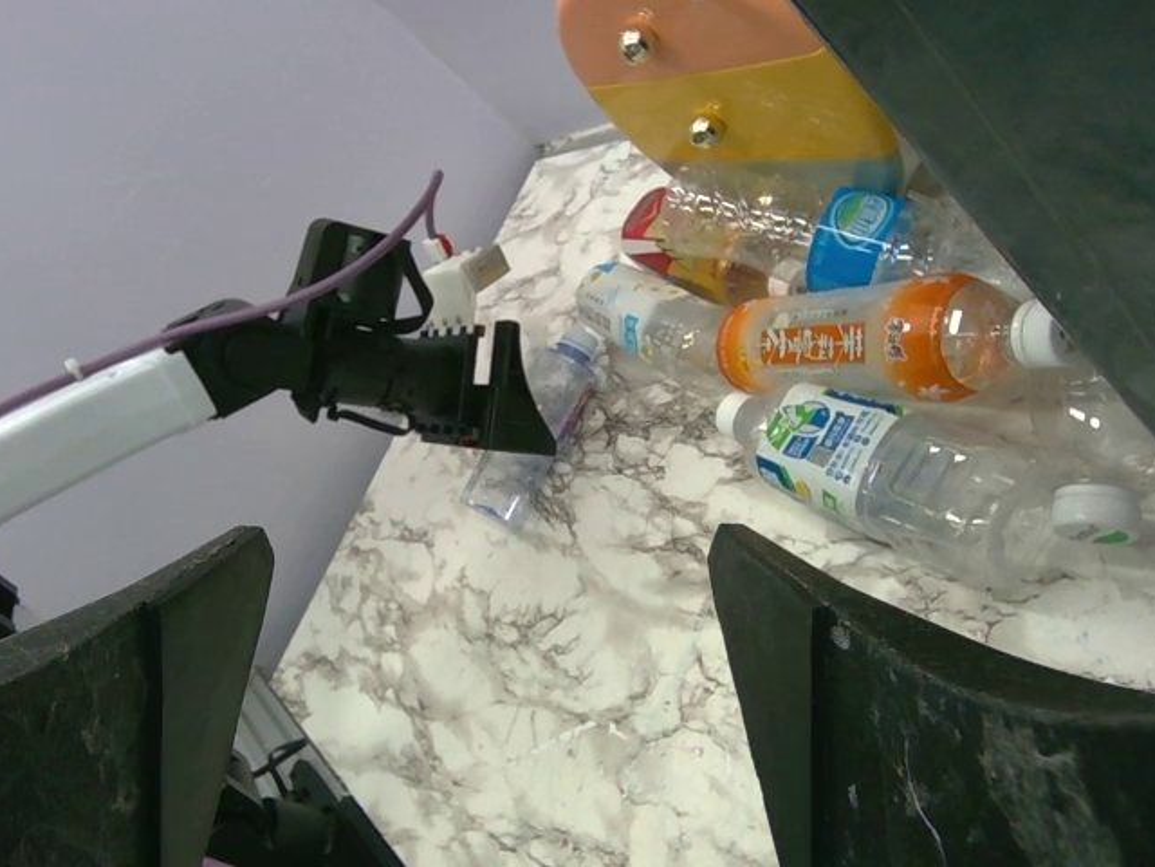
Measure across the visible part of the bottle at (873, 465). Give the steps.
True span ≈ 20.1 cm
Endpoints: (720, 403), (1059, 542)
Span in pixels = sqrt((1059 - 720)^2 + (542 - 403)^2) = 366 px
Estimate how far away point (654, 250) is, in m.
0.61
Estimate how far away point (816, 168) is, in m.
0.48
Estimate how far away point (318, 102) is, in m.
0.87
